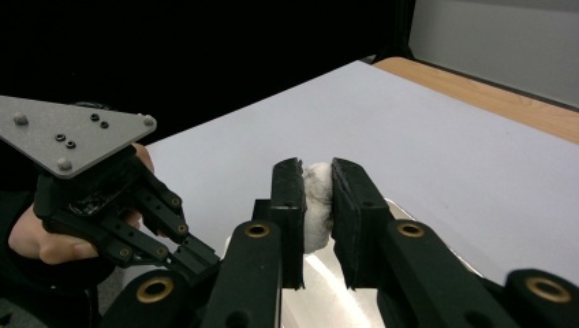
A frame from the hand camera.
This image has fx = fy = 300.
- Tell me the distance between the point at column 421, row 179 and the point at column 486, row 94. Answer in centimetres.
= 24.1
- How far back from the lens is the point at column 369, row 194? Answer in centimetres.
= 8.0
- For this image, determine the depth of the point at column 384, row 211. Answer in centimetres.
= 7.3
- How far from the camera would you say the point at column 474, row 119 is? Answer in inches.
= 15.6
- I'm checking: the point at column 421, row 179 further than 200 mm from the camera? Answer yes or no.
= Yes.
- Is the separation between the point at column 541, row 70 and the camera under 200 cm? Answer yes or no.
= Yes.
